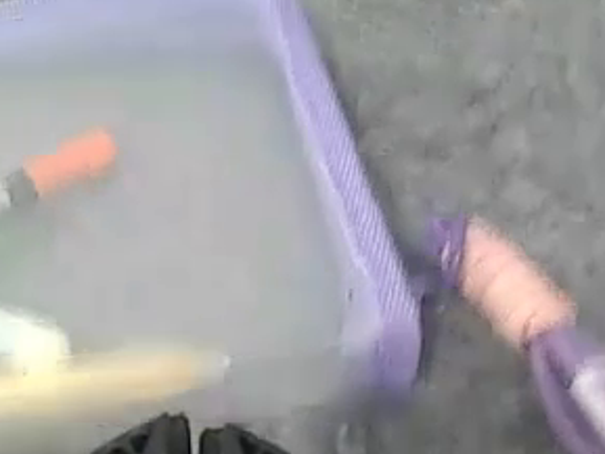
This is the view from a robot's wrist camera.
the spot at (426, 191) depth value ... 25 centimeters
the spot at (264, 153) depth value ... 26 centimeters
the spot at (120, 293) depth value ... 24 centimeters
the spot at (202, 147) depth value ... 26 centimeters
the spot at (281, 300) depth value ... 24 centimeters
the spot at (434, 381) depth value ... 23 centimeters
